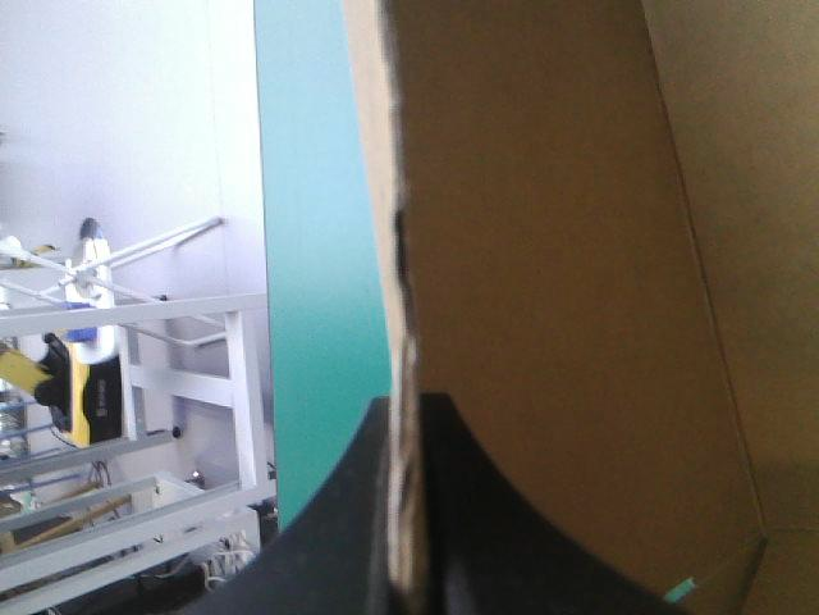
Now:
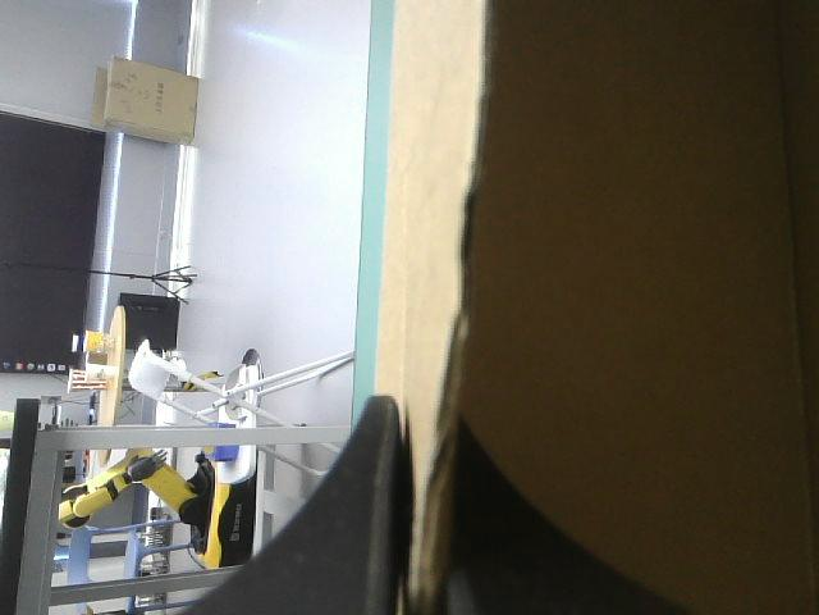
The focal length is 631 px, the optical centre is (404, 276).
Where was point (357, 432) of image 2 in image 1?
on the gripper
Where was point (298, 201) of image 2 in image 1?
[127, 46]
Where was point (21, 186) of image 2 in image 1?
out of view
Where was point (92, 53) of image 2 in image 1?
out of view
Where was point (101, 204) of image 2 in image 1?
out of view
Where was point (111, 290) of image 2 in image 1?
out of view
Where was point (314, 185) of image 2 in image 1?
[145, 26]
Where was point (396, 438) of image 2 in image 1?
on the gripper
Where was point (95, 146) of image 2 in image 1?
out of view
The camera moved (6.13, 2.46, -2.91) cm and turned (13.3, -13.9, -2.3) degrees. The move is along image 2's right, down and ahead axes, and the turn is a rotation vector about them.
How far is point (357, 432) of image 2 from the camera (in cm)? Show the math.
In image 1: it moves with the camera, so can't triangulate
Depth by eye ≈ 10.1 cm
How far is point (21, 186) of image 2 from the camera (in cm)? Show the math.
In image 1: out of view, so can't triangulate
Depth by eye ≈ 391.0 cm
